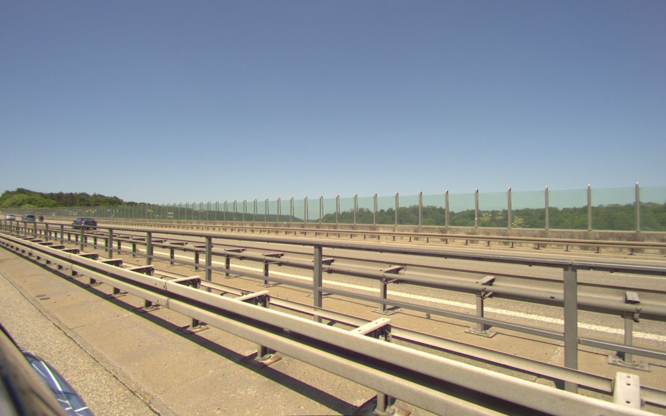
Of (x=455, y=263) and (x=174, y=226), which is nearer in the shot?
(x=455, y=263)

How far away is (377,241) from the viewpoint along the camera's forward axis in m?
27.1

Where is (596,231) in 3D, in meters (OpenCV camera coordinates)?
(14.46, 1.28, 18.63)

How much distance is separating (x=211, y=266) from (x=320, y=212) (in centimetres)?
2155

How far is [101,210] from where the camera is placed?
244 feet

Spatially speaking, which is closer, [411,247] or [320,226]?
[411,247]

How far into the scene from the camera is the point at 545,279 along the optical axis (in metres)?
9.13

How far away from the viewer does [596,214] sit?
1867cm

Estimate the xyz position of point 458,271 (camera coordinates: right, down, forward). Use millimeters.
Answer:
(3918, 1899, 10416)

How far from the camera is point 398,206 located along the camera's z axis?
26851 mm

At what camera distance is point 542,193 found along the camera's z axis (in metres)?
20.3

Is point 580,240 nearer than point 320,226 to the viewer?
Yes

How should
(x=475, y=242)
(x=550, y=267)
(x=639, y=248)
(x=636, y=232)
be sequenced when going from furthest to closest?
(x=475, y=242) → (x=636, y=232) → (x=639, y=248) → (x=550, y=267)

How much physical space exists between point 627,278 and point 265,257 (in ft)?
33.7

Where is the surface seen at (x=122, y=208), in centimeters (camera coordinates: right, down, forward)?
(-3942, 27, 6660)

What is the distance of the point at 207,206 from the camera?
4515 centimetres

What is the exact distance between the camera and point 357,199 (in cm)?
2961

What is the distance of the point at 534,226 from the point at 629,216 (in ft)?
14.2

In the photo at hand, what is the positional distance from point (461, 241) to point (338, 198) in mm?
11523

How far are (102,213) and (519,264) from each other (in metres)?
83.0

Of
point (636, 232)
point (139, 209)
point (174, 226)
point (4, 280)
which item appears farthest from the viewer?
point (139, 209)

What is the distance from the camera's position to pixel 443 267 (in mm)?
11592

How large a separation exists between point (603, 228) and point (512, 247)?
4568 mm
